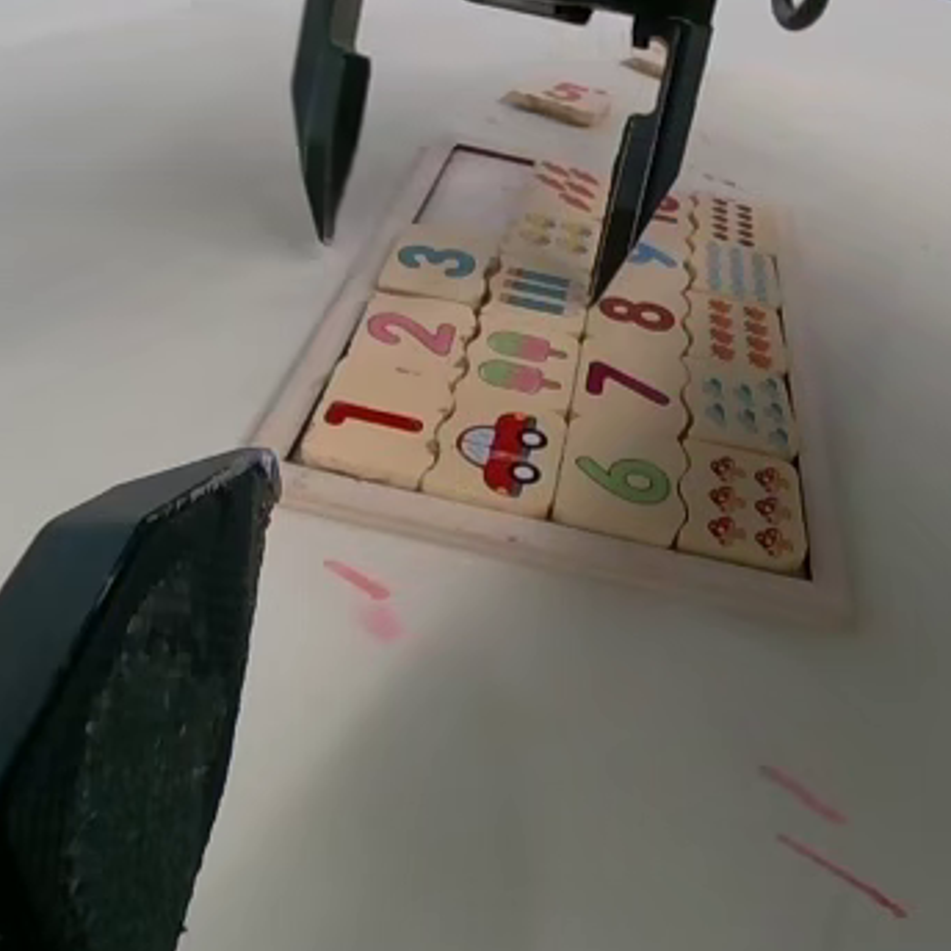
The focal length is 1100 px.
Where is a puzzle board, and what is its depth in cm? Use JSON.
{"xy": [634, 438], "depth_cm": 25.5}
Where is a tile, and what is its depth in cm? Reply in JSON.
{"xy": [745, 498], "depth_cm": 24.5}
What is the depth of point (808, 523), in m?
0.25
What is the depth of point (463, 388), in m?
0.26
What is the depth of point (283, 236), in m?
0.30
